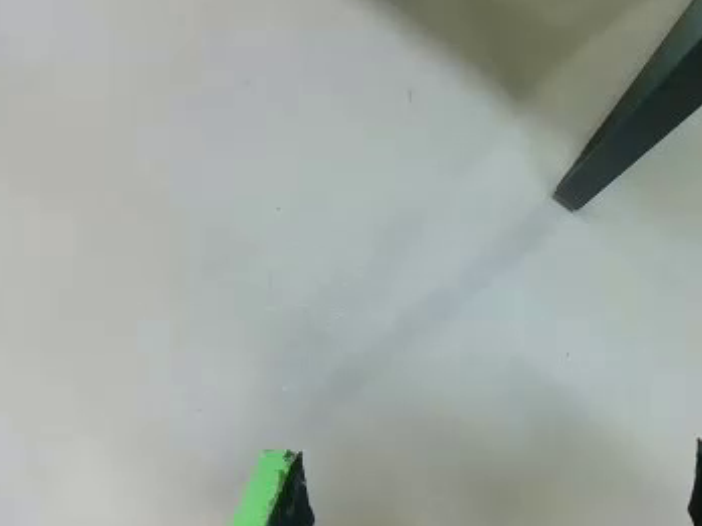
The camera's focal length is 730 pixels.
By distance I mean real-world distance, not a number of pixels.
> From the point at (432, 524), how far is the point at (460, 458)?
2.6 cm
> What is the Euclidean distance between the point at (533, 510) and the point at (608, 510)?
2.8 cm
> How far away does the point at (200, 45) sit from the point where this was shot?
27.3 cm
